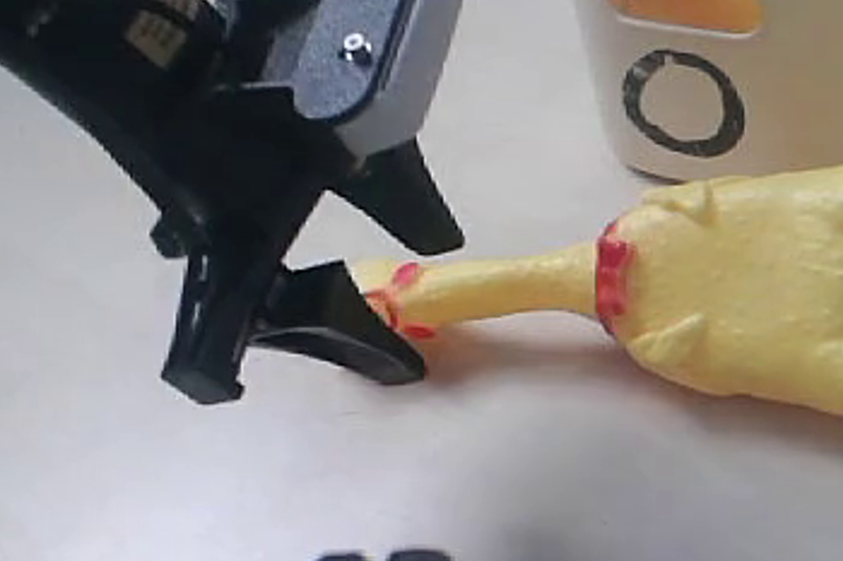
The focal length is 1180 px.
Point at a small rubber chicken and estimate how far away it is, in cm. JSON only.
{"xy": [810, 287], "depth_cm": 42.2}
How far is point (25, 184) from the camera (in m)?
0.787
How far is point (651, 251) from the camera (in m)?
0.462
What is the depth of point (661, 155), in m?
0.582
